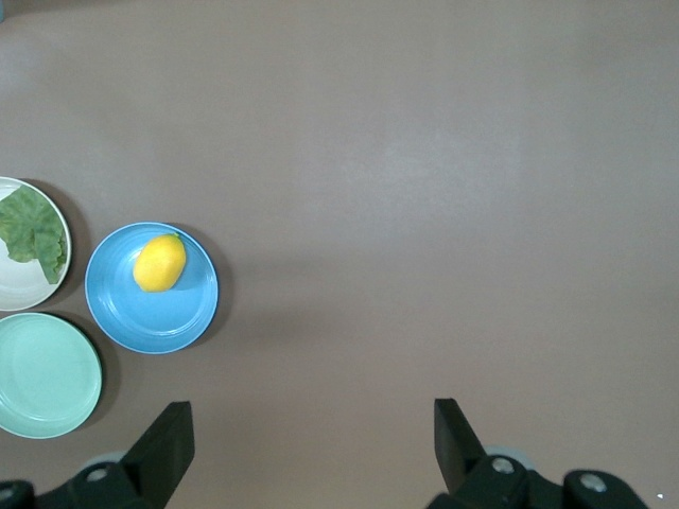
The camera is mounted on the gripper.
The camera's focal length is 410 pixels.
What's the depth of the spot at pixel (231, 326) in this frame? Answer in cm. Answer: 63.5
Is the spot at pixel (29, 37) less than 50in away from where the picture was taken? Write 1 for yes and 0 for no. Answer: 1
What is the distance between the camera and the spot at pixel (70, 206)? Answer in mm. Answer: 624
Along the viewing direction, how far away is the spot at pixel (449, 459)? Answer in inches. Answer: 5.1
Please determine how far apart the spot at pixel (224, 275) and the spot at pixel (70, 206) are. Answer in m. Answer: 0.259
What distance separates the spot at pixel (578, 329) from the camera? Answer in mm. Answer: 624
